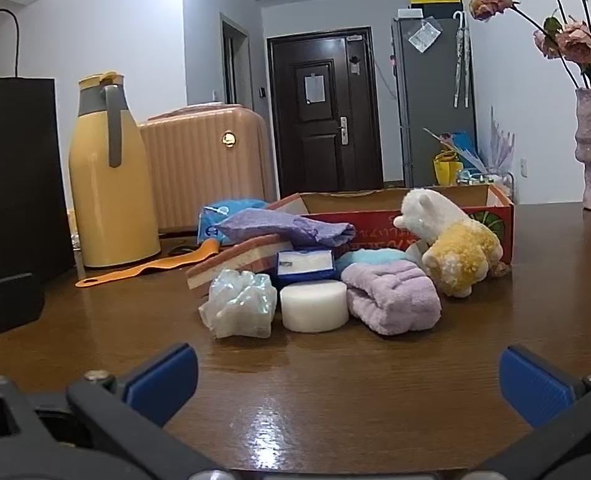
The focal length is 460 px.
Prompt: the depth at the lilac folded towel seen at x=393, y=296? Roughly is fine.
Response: 0.35m

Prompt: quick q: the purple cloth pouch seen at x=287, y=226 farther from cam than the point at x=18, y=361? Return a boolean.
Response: true

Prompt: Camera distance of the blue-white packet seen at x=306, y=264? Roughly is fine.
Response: 0.43m

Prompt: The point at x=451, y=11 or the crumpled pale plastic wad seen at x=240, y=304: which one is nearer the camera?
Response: the crumpled pale plastic wad seen at x=240, y=304

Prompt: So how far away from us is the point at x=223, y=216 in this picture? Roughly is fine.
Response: 0.78m

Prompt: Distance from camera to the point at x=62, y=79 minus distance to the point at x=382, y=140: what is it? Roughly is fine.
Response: -1.84m

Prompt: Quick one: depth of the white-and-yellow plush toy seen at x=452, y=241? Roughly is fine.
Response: 0.42m

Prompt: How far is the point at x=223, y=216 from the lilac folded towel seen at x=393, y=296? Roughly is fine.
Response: 0.48m

